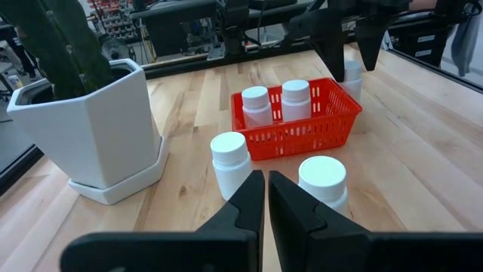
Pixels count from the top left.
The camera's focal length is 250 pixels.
Input: how far left-right is the red basket at [279, 140] relative to the hand
(Unit: inches) Return JSON. Use signs: + is right.
Output: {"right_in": 1.4}
Input: remaining gripper advance to the red basket at [279, 140] (inches)? Return JSON.
Output: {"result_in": 7.7}
Input: Report fingertip-to-cap at [322, 172] range. (Unit: inches) Return JSON.
Output: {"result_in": 4.1}
Input: Would a 3 in advance of the TCP along its approach vector fall short of the white angular ceramic pot at [93, 131]? Return JSON.
Output: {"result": true}
Input: Relative to my fingertips, how far to the side is the white angular ceramic pot at [93, 131] (inches)? Return JSON. Positive means right.
Output: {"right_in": -6.8}
